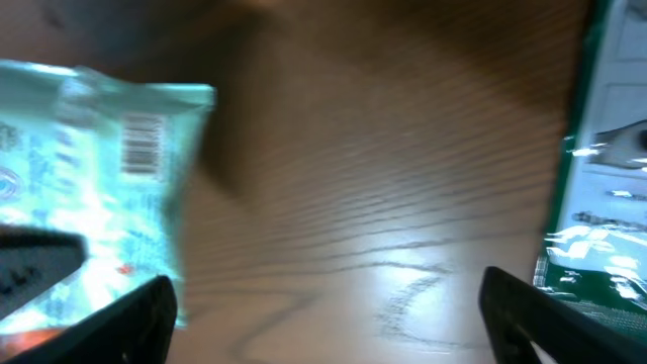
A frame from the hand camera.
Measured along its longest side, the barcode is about 2.4 centimeters.
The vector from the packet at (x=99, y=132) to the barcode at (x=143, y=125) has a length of 1.5 centimeters.
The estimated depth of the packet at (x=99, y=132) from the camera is 12.0 centimeters.
